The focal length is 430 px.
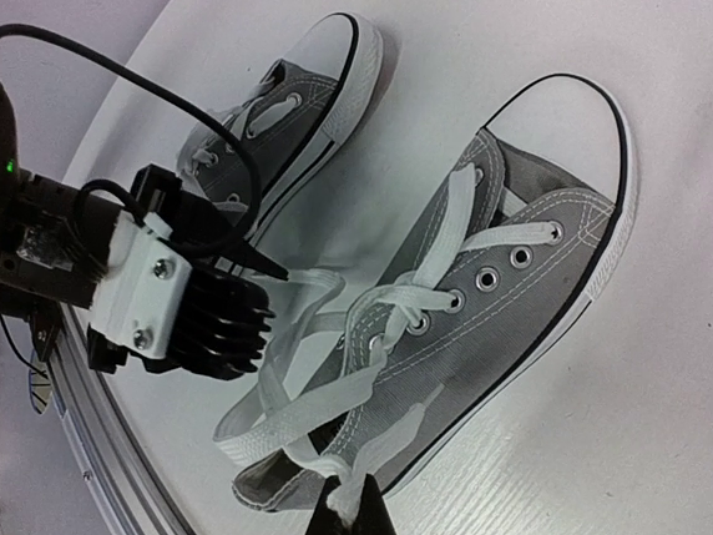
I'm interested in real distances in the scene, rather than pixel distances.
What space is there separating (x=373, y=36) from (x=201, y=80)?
233 mm

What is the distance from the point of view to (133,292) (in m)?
0.140

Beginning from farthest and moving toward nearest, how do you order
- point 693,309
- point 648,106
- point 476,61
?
point 476,61
point 648,106
point 693,309

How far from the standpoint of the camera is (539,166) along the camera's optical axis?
0.554 feet

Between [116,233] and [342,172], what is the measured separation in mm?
155

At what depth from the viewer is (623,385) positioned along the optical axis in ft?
0.545

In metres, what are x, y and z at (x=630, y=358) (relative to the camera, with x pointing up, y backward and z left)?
(-0.041, -0.167, -0.126)

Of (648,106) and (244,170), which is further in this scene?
(244,170)

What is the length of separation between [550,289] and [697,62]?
0.170 meters

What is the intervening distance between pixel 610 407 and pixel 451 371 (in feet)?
0.267

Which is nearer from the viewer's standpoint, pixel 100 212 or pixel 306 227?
pixel 100 212

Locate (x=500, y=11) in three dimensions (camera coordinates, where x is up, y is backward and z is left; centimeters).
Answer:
(17.2, -24.4, -9.7)

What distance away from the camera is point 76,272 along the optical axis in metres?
0.166

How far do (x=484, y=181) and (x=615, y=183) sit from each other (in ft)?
0.194

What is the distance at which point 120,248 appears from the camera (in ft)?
0.503

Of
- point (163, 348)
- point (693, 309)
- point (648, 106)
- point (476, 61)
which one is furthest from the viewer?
point (476, 61)

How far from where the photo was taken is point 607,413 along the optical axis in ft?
0.547

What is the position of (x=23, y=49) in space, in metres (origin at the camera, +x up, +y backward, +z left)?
(0.319, -0.437, 0.482)

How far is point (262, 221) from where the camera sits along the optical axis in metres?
0.289

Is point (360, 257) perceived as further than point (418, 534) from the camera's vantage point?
Yes

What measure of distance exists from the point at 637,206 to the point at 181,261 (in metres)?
0.203

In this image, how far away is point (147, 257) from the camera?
140mm

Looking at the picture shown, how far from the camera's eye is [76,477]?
35.3 cm
